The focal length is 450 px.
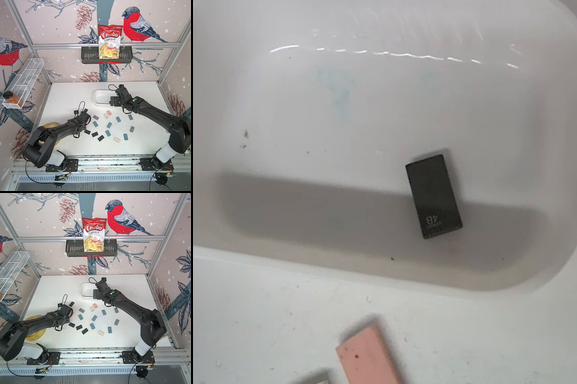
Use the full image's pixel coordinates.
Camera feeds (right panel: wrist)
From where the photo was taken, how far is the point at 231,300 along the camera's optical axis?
299mm

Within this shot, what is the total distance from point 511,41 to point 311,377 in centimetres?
22.4

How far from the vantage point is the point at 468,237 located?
0.272m

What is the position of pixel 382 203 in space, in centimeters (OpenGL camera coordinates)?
(0.0, -0.6, -28.9)

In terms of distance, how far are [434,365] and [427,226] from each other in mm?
74

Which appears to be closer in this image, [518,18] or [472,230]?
[518,18]

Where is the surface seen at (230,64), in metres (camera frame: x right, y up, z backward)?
(-0.104, 0.083, -0.314)

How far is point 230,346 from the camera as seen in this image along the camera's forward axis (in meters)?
0.292

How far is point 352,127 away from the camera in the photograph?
0.306 metres

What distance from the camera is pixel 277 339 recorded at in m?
0.287

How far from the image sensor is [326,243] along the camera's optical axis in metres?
0.291

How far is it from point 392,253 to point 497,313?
0.071 meters

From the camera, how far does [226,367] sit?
0.950 ft

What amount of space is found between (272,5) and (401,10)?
0.084 m

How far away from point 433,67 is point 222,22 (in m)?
0.138

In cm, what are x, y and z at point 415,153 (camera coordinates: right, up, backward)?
(2.2, 2.5, -29.2)

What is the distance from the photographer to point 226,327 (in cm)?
29.5

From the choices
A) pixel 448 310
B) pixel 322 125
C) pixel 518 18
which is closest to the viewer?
pixel 518 18

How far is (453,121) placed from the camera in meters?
0.291

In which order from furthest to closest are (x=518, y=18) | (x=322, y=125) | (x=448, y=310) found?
(x=322, y=125) → (x=448, y=310) → (x=518, y=18)

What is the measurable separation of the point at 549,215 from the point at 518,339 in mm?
70

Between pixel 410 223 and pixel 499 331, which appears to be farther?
pixel 410 223
